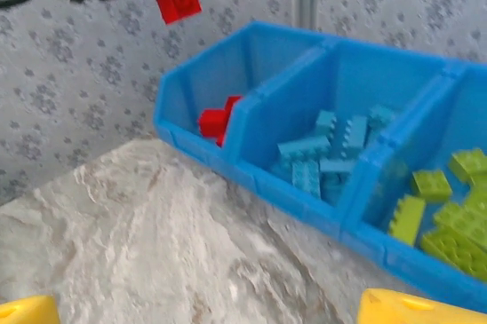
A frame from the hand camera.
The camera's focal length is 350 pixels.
[request] Scanning the image from left to right, is the green lego near (x=430, y=185) passed before the blue brick near (x=304, y=170)?
[reply] no
[request] Would packing the lime-green brick near (x=466, y=164) away shrink the tally of items right of the gripper in the camera's view?
[reply] yes
[request] Suppose a coordinate system puts the blue brick near (x=304, y=170) at a lower x than the green lego near (x=430, y=185). Toward which image side, left or right, does x increase?
[reply] right
